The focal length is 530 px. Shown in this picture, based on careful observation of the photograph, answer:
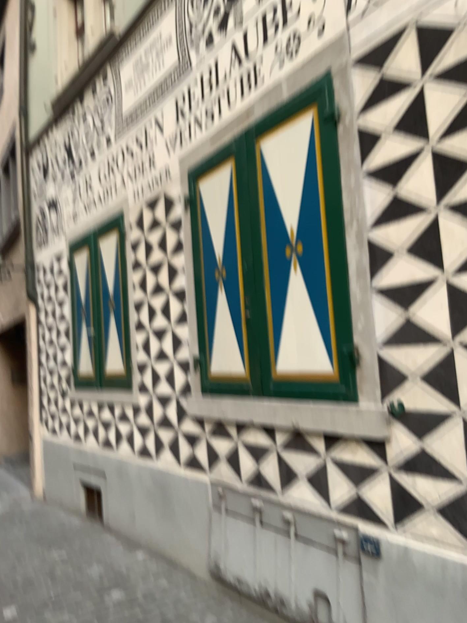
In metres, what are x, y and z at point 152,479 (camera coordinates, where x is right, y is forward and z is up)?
(-0.65, 4.33, -1.36)

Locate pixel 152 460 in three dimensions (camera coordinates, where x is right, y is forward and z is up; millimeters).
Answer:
(-651, 4324, -1201)

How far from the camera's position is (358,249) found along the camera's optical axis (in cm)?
246

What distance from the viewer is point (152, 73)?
4329 mm

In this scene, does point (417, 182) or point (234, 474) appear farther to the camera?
point (234, 474)

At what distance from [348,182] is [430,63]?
594 mm

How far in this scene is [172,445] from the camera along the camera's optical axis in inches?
160

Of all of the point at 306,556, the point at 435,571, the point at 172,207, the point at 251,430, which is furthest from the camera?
the point at 172,207

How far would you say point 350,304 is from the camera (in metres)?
2.50

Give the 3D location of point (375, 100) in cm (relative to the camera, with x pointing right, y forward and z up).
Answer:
(62, 234, 92)

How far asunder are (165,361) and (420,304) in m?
2.35

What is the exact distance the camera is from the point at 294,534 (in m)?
2.91

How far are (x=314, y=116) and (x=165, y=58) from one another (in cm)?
197

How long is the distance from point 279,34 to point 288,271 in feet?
4.28

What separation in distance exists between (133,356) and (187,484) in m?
1.23

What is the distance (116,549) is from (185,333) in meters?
1.99

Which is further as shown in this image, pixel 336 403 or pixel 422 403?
pixel 336 403

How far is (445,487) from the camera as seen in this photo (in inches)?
82.8

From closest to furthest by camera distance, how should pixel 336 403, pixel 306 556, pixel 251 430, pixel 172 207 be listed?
pixel 336 403 < pixel 306 556 < pixel 251 430 < pixel 172 207

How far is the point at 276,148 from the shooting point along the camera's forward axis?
9.65ft

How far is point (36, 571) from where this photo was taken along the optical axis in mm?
4065

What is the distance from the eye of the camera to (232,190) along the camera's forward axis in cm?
330

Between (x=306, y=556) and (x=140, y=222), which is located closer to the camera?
(x=306, y=556)
